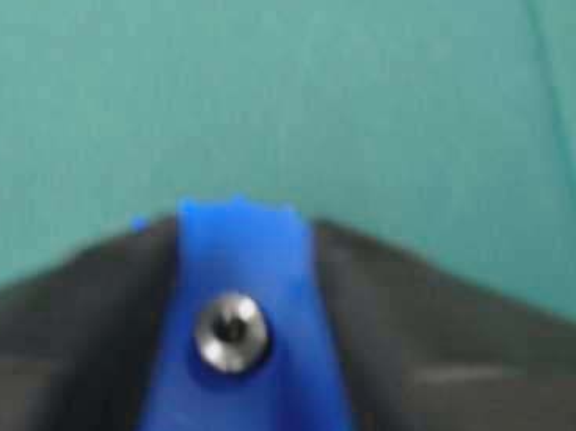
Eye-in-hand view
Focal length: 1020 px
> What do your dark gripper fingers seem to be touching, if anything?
Possibly the blue part between them
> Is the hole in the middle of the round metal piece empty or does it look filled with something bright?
The hole looks dark, with nothing bright filling it.
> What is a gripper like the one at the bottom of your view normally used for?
It is normally used for grasping and moving objects.
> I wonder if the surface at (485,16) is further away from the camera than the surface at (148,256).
yep
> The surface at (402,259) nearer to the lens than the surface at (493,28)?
yep
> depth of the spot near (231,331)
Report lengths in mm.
That's 167 mm.
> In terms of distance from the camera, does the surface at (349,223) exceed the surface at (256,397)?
yep
